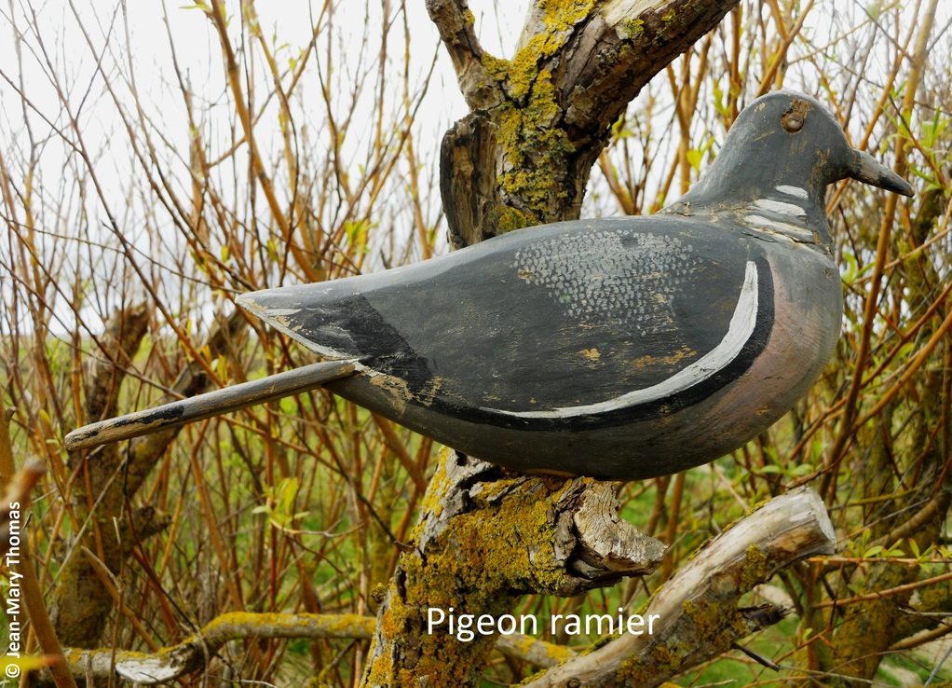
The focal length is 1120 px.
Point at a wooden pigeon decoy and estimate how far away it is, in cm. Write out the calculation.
Pixel: (605, 320)
Opposite edges: (79, 440), (907, 195)
Span in pixels = √((907 - 79)² + (440 - 195)²) = 863 px
Physical span ≈ 40.0 cm
Distance from the camera = focal length · physical span / span in pixels = 1120 · 40.0 / 863 = 51.9 cm
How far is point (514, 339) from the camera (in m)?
0.512
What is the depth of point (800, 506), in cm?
52.7
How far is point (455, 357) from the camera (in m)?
0.513
